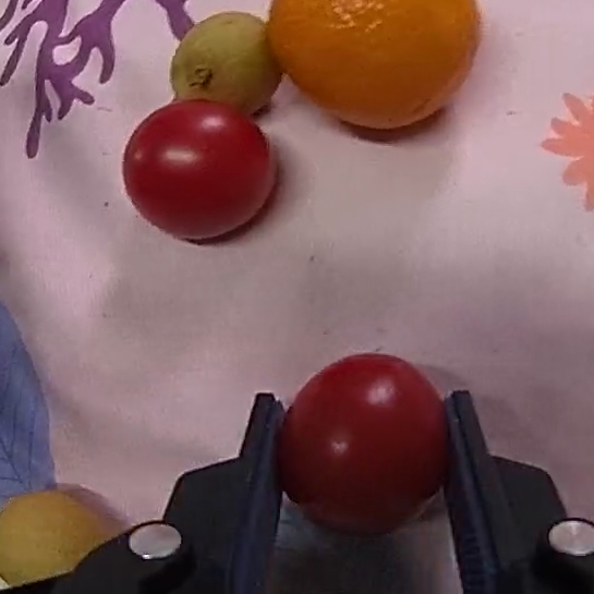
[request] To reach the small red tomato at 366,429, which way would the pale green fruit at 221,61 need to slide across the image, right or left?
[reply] right
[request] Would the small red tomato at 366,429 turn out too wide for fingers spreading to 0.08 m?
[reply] No.
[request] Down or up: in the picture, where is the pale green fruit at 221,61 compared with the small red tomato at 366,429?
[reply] up
